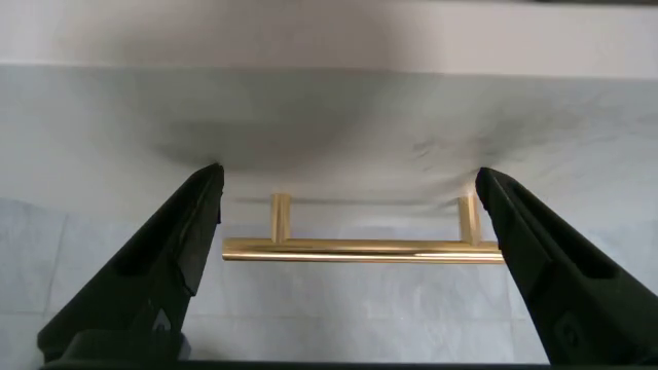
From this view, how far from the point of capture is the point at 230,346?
0.587 metres

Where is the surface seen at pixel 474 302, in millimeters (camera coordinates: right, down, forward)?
(278, 222, 632)

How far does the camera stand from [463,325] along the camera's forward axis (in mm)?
618

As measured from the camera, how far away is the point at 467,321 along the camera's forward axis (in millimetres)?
620

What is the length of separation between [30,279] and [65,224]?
4.31 inches

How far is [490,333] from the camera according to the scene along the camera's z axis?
0.615 meters

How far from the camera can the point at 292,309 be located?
609mm

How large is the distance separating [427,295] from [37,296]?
714 millimetres

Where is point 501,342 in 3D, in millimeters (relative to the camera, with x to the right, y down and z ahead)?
(318, 288, 611)

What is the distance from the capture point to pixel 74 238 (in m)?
0.642

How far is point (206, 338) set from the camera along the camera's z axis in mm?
591

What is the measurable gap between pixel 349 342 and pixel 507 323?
0.977 feet

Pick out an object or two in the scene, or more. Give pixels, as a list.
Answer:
- gold handle [359,248]

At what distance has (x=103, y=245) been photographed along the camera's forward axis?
2.092 ft

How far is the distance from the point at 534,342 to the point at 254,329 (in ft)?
1.657
